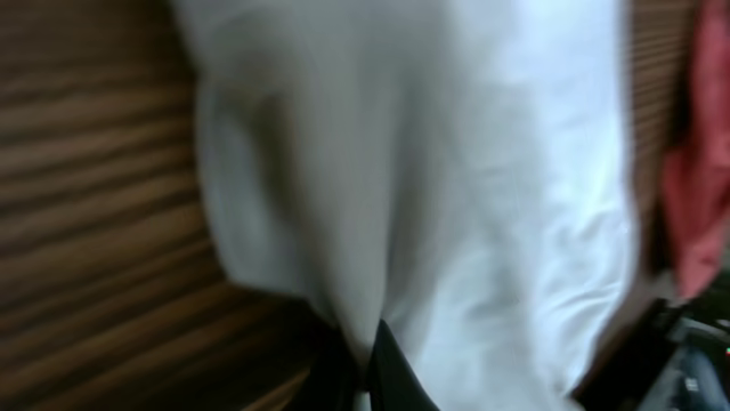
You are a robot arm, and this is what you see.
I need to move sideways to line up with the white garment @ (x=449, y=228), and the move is 0.03 meters to the right.
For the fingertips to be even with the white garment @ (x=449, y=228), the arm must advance 0.03 meters.
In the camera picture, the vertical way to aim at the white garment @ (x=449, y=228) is up.
